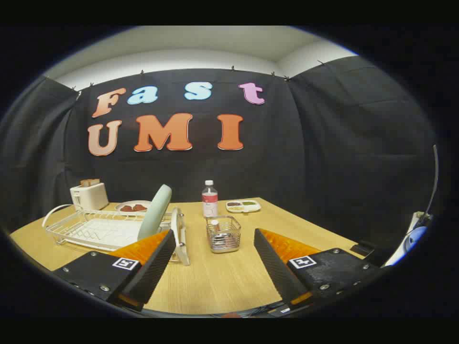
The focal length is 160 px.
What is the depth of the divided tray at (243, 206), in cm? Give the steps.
Actual size ≈ 15.7 cm
Opposite edges: (225, 206), (260, 206)
Size in the image = 260 - 225 = 35 px
Distance from the camera = focal length * actual size / size in the image = 160 * 15.7 / 35 = 71.8 cm
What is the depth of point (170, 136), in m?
0.81
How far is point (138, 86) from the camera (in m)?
0.76
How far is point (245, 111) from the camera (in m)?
0.84
